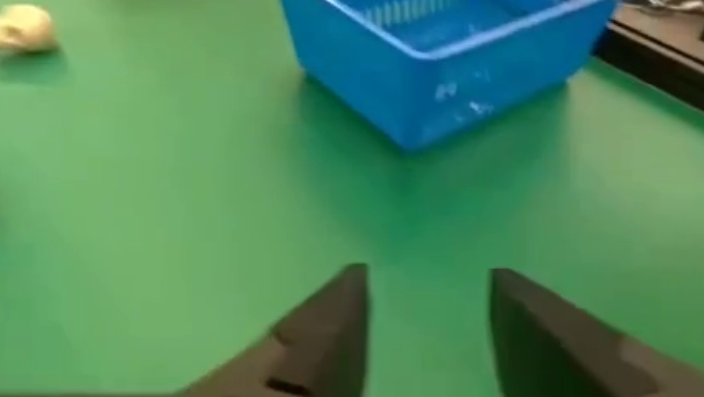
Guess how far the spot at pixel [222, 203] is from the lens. 20.8cm
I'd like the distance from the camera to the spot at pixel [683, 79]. 28.0cm
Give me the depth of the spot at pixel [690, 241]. 20.5cm
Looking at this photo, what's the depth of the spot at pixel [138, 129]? 23.7cm
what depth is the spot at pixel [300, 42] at 26.2cm
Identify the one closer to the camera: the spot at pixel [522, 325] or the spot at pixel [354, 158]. The spot at pixel [522, 325]
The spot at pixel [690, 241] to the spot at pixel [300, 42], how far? 19.4cm
